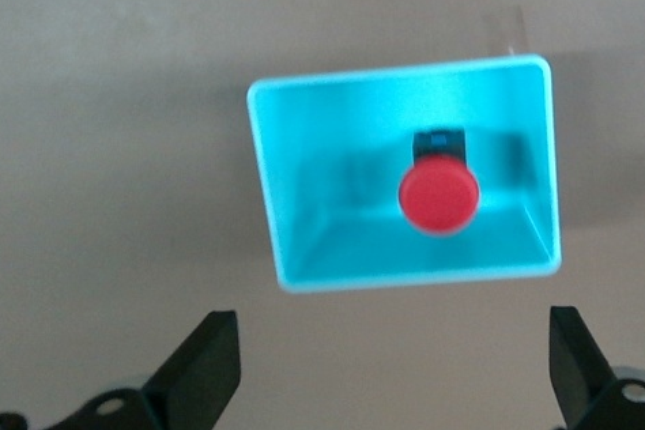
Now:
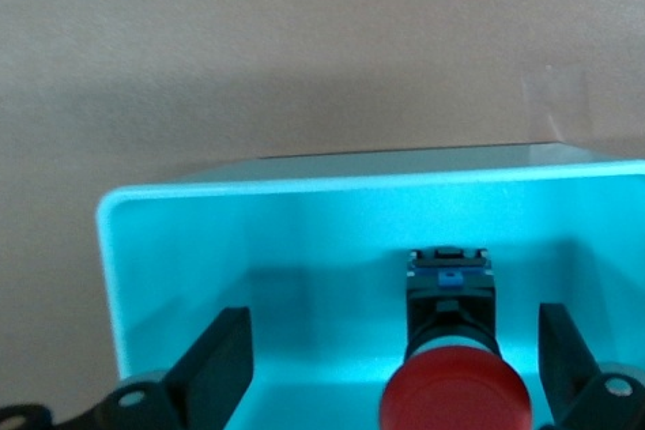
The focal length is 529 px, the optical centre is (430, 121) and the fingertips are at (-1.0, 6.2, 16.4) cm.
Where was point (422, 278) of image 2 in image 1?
[420, 138]
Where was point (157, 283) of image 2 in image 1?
[277, 141]
